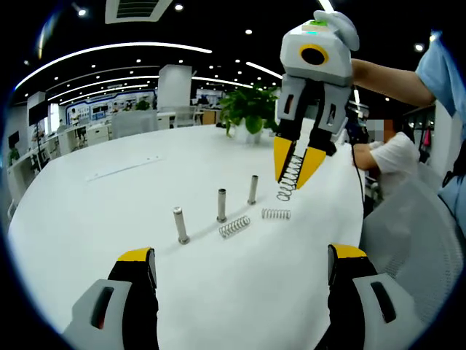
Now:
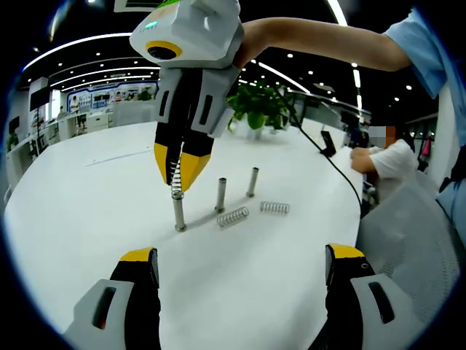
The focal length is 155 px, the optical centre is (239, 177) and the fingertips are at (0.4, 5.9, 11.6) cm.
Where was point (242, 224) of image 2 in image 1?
[244, 233]
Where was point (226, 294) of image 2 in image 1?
[231, 302]
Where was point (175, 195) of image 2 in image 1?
[175, 210]
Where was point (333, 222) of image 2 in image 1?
[335, 224]
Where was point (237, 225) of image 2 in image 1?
[239, 234]
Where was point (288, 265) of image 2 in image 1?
[291, 271]
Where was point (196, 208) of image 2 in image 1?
[198, 221]
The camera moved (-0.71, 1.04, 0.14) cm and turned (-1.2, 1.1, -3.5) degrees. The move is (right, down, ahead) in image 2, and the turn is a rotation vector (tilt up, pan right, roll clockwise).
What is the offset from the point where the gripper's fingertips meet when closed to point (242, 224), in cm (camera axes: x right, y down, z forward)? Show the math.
Same point in image 1: (244, 233)
Lens distortion: small
Corrected for the turn = (244, 233) rotated by (1.2, -1.1, 3.5) degrees = (238, 229)
Shift in y = 229 - 224 = 5 px, too small to triangulate
Depth ≈ 23.3 cm
Right of the camera ≈ 0.4 cm
Down from the camera ≈ 7.3 cm
Offset = (right, down, depth) - fingertips = (0.4, 7.3, 23.3) - (0.4, 5.9, 11.6) = (0.0, 1.4, 11.7) cm
If I closed now, would that point be between the fingertips? no
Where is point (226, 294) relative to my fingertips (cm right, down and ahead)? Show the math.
Same point in image 1: (231, 302)
Lens distortion: too large to triangulate
Depth ≈ 12.9 cm
Right of the camera ≈ -1.3 cm
Down from the camera ≈ 12.4 cm
Offset = (right, down, depth) - fingertips = (-1.3, 12.4, 12.9) - (0.4, 5.9, 11.6) = (-1.7, 6.5, 1.3) cm
If I closed now, would that point be between the fingertips? no
